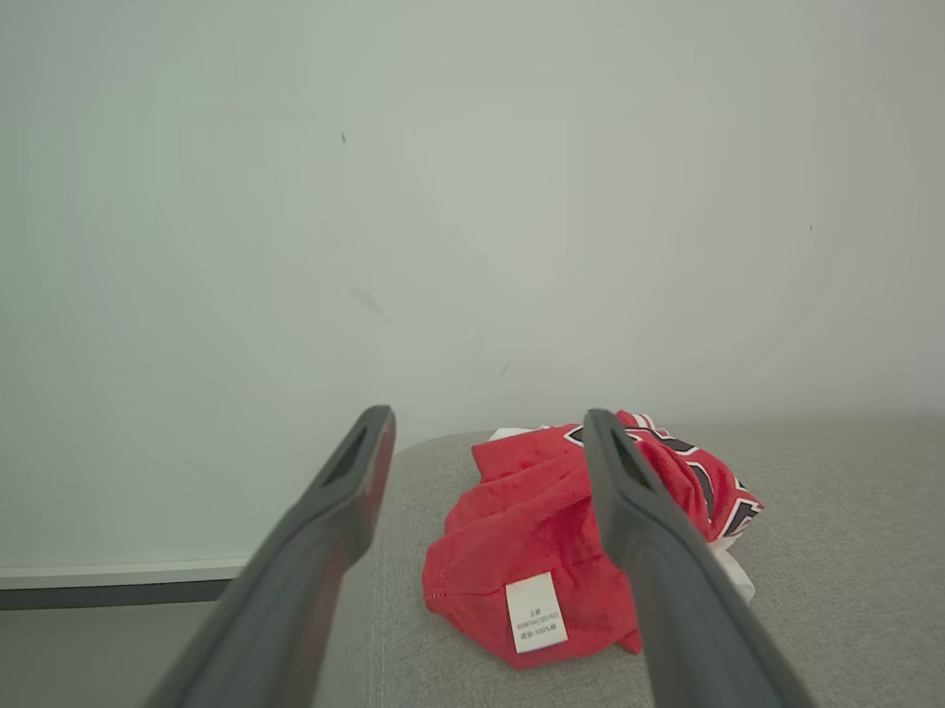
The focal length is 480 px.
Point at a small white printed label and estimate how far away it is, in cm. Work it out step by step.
Location: (538, 627)
Endpoints: (510, 619), (558, 606)
Apparent span = sqrt((558 - 510)^2 + (619 - 606)^2) = 50 px
Real span: about 2.5 cm
Distance from the camera = focal length * real span / apparent span = 480 * 2.5 / 50 = 24.0 cm
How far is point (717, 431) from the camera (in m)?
0.472
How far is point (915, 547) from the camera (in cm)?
31.6
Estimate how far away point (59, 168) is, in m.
0.431
